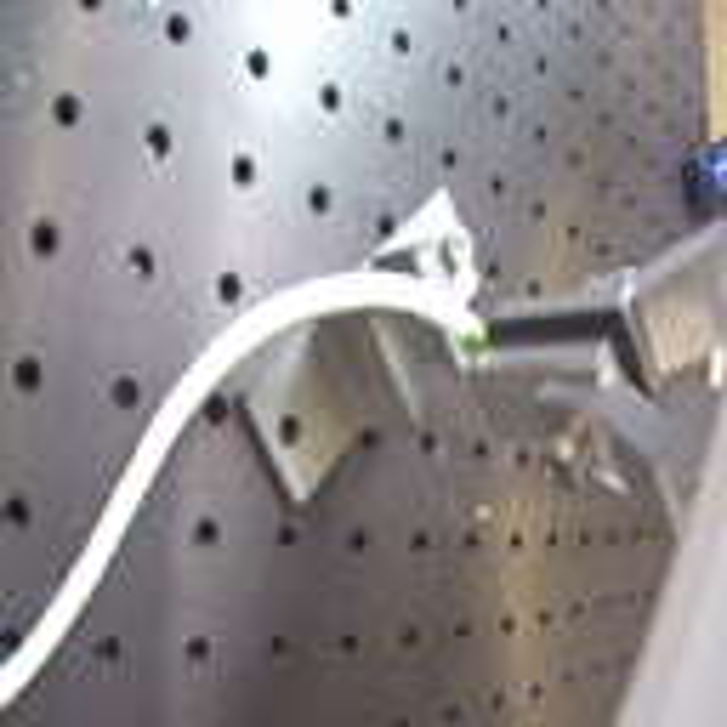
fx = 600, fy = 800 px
Please report the distance between the lens and the point at [491, 230]. Answer in cm. Use a full sentence.
Relative to the camera, the point at [491, 230] sits at a depth of 21.8 centimeters.
How far is the point at [161, 695] from me, looking through this camera? Answer in cm. Use a full sentence.
In this image, the depth of the point at [161, 695] is roughly 14.7 centimeters.
Depth of the point at [127, 235] from the viewer? Answer in cm. Use a full sentence.
The distance between the lens and the point at [127, 235] is 14.2 centimeters.
How long would a straight line from the point at [491, 230] to the point at [127, 235] be? Answer in cm. Use a full sentence.
Measured point to point, the point at [491, 230] and the point at [127, 235] are 13.2 centimeters apart.
For the point at [462, 434] and the point at [65, 377], whose distance to the camera is larger? Use a full sentence.
Depth comparison of the point at [462, 434] and the point at [65, 377]: the farther is the point at [462, 434].
The point at [616, 610] vs the point at [110, 99]: is the first one nearer the camera? (yes/no)
no
how far between the point at [462, 434] and the point at [161, 695]
Answer in cm. Use a full sentence.
The 3D distance between the point at [462, 434] and the point at [161, 695] comes to 12.1 centimeters.
What is the true 3D distance from the point at [65, 377] to the point at [110, 99]? Answer in cm. Use a full sentence.
Measured in 3D, the distance from the point at [65, 377] to the point at [110, 99] is 5.5 centimeters.
